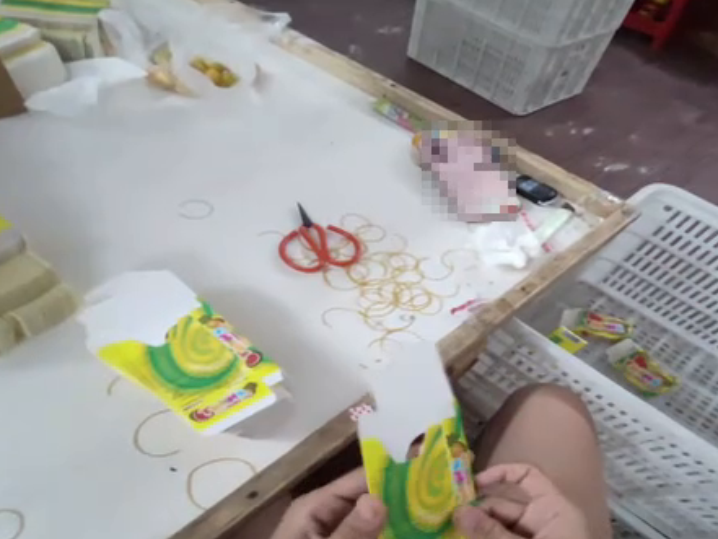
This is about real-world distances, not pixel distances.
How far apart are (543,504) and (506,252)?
32.8cm

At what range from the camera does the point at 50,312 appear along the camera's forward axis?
1.470 feet

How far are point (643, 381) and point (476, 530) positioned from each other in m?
0.620

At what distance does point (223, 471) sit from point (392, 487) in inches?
6.88

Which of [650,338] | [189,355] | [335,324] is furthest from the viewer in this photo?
[650,338]

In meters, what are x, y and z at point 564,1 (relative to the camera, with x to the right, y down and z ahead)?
(0.566, -0.940, 1.471)

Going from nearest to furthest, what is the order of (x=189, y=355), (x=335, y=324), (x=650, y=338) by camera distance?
(x=189, y=355) → (x=335, y=324) → (x=650, y=338)

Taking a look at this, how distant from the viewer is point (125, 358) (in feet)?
1.244

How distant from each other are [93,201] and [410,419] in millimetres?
456

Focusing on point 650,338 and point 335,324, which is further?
point 650,338

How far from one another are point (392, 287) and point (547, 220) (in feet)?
0.729

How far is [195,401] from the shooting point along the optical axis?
0.346 m

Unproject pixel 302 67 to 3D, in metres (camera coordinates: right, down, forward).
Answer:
(-0.067, -0.353, 0.765)

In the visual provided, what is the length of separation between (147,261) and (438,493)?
0.382m

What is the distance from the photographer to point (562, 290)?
0.916 metres

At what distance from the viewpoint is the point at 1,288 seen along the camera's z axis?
0.424m

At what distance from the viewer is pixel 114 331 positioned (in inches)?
15.84

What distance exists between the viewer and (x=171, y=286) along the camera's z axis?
0.436 m

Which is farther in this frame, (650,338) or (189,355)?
(650,338)

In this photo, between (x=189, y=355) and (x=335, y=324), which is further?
(x=335, y=324)

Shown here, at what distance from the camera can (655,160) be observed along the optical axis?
170.2cm

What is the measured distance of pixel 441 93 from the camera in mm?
2012

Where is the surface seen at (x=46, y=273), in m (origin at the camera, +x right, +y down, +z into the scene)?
(-0.241, 0.008, 0.443)
